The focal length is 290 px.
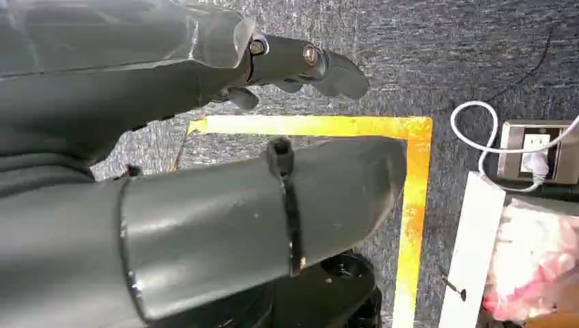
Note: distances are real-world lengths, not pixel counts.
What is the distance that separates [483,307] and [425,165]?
270mm

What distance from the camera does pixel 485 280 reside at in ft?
1.562

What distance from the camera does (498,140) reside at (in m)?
0.532

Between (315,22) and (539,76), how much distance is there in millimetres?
421

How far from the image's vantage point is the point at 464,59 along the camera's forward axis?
532mm

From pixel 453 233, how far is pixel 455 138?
193 mm

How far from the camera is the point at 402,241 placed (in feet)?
2.058

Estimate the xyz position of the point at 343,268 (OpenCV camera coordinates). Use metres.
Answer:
(0.051, 0.109, 0.307)

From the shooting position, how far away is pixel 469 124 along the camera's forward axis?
0.546 meters

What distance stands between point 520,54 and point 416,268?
45.2 centimetres

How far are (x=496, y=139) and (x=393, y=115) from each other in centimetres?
18.8

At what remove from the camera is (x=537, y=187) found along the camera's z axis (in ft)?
1.652

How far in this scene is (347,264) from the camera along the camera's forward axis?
0.309m

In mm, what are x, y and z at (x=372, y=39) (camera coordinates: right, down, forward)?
(155, -250, 580)

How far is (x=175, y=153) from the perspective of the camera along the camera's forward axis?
2.587 feet

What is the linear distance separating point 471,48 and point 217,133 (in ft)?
1.872

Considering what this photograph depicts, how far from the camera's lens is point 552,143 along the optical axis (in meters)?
0.493

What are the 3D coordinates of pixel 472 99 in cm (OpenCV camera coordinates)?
(33.0, -12.3, 53.9)
